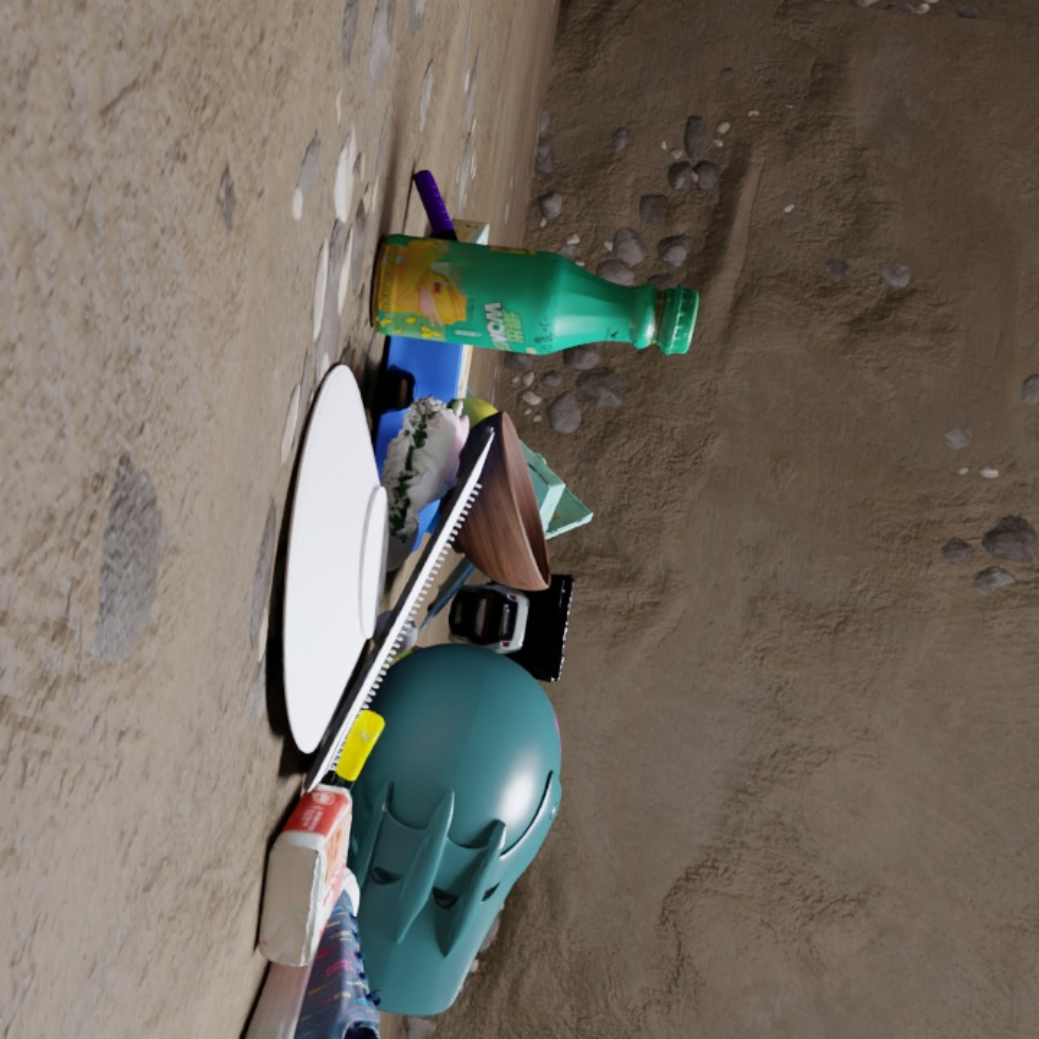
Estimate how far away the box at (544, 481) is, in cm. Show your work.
Edge pixels: (473, 397), (563, 534)
Physical size ~ 16.5 cm
Size in the image = sqrt((563 - 473)**2 + (534 - 397)**2) = 164 px
Focal length ~ 1320 px
Depth = focal length * physical size / size in the image = 1320 * 16.5 / 164 = 132.8 cm
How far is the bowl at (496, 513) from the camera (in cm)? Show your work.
Edge pixels: (495, 411), (523, 591)
Physical size ~ 14.8 cm
Size in the image = sqrt((523 - 495)**2 + (591 - 411)**2) = 182 px
Depth = focal length * physical size / size in the image = 1320 * 14.8 / 182 = 107.3 cm
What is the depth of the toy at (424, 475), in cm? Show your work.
Edge pixels: (439, 399), (396, 536)
Physical size ~ 9.6 cm
Size in the image = sqrt((439 - 396)**2 + (536 - 399)**2) = 144 px
Depth = focal length * physical size / size in the image = 1320 * 9.6 / 144 = 88.0 cm
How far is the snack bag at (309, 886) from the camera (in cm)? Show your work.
Edge pixels: (320, 784), (292, 967)
Physical size ~ 11.7 cm
Size in the image = sqrt((320 - 292)**2 + (967 - 784)**2) = 185 px
Depth = focal length * physical size / size in the image = 1320 * 11.7 / 185 = 83.5 cm
